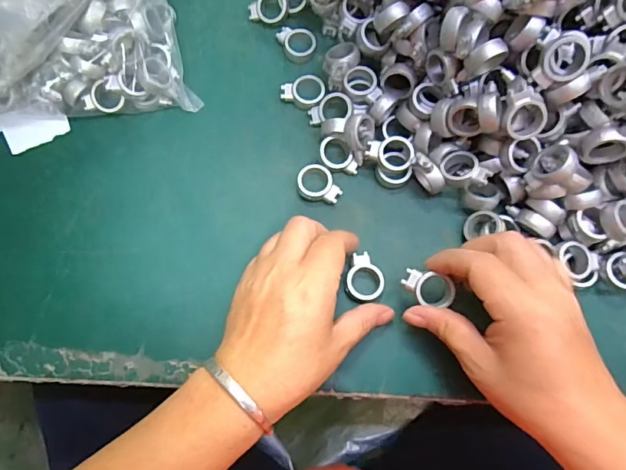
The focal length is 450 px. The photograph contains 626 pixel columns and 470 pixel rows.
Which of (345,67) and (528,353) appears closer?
(528,353)

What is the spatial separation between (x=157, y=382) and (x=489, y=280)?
218 mm

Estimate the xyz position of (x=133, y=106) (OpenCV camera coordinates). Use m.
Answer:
(-0.140, -0.100, 0.346)

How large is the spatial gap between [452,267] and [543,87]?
5.15 inches

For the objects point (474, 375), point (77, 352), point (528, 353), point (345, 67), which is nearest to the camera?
point (528, 353)

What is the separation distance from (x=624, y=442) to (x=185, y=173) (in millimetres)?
310

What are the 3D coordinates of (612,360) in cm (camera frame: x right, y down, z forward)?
(20.3, 8.6, 32.7)

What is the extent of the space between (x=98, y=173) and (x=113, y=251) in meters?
0.064

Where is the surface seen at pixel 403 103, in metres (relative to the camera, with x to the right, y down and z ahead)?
(0.067, -0.098, 0.349)

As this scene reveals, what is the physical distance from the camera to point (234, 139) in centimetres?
35.3

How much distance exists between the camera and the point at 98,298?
1.021 feet

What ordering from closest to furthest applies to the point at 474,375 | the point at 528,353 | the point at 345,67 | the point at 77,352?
1. the point at 528,353
2. the point at 474,375
3. the point at 77,352
4. the point at 345,67

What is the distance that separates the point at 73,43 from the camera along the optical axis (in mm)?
306

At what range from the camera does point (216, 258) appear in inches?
12.66

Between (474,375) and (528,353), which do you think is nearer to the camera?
(528,353)

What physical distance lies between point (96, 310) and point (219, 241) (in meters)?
0.099

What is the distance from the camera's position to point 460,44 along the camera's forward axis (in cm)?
30.1

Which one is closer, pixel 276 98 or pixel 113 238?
pixel 113 238

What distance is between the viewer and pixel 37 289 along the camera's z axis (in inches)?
12.19

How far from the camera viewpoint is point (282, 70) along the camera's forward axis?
0.370 metres

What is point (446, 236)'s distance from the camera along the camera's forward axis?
1.099 feet

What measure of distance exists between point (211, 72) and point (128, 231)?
0.146 m

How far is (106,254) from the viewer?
32.0cm
